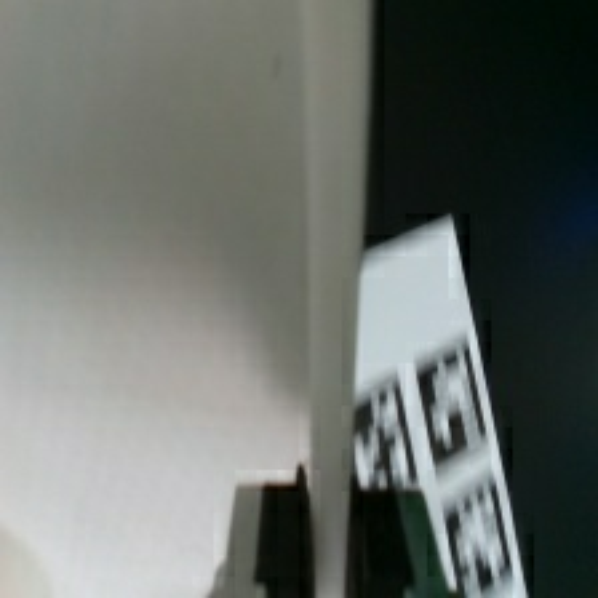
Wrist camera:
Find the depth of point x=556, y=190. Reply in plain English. From where the picture was taken, point x=556, y=190 is about 37.0 cm away.
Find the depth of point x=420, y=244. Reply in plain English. From where the picture was taken, point x=420, y=244 is about 31.7 cm away.
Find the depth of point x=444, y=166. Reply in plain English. From where the picture was taken, point x=444, y=166 is about 33.3 cm away.
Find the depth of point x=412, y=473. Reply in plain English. From where the picture was taken, point x=412, y=473 is about 29.2 cm away.
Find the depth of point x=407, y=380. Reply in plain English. From where the picture was taken, point x=407, y=380 is about 29.9 cm away.
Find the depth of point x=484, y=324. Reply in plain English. From where the picture was taken, point x=484, y=324 is about 32.7 cm away.
